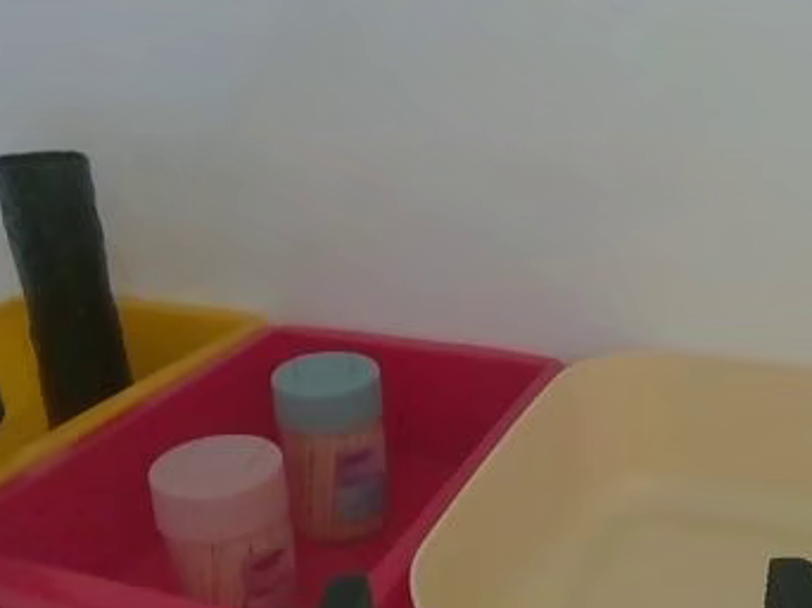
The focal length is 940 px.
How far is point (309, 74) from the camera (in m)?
0.480
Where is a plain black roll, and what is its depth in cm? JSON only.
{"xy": [65, 281], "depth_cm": 47.2}
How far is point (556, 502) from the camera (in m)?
0.445
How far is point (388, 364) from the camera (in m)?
0.503
